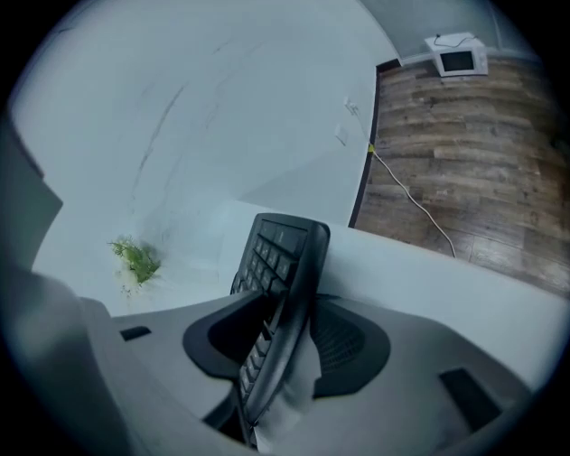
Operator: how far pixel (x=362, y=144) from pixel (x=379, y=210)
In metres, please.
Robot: Close to 0.492 m.
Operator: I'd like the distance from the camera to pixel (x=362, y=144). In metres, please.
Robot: Around 0.813 m.
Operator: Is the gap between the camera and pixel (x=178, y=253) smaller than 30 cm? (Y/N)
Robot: N
